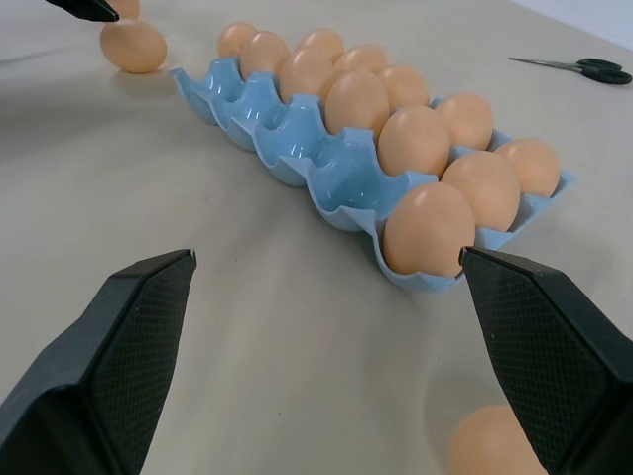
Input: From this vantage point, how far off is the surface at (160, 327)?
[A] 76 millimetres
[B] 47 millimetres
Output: [A]
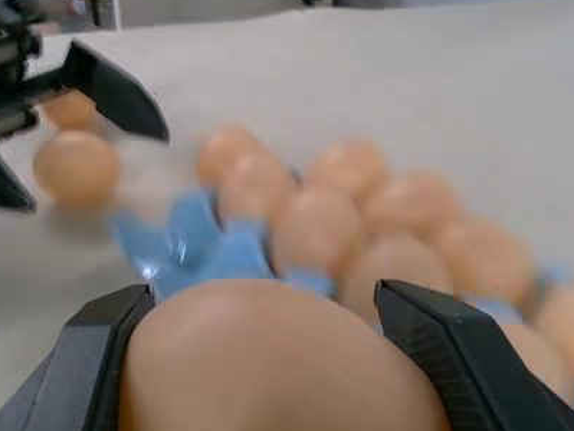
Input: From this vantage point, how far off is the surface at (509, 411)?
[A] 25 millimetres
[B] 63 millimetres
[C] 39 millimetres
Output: [B]
